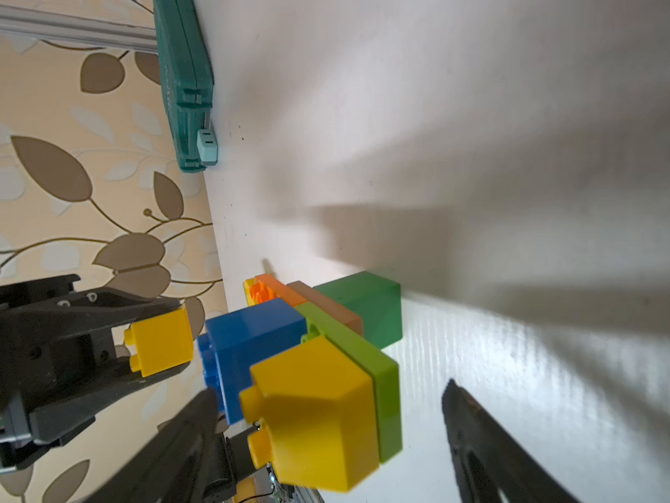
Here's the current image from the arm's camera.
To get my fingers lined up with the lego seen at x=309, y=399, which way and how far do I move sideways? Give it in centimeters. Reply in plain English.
The lateral move that lines the hand up with the lego seen at x=309, y=399 is 0.4 centimeters left.
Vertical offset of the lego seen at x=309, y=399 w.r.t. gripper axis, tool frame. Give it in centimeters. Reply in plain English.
In the gripper's frame, the lego seen at x=309, y=399 sits relative to its pointing line, up or down, at 2.0 centimeters up.
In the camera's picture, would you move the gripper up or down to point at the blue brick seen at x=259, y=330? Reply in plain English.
To line up on the blue brick seen at x=259, y=330, the camera view shows the gripper should go up.
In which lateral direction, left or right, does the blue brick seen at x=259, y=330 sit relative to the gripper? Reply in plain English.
To bring the tool in line with the blue brick seen at x=259, y=330, nudge it left.
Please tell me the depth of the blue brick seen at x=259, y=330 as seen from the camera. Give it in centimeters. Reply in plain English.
Relative to the camera, the blue brick seen at x=259, y=330 sits at a depth of 11.2 centimeters.
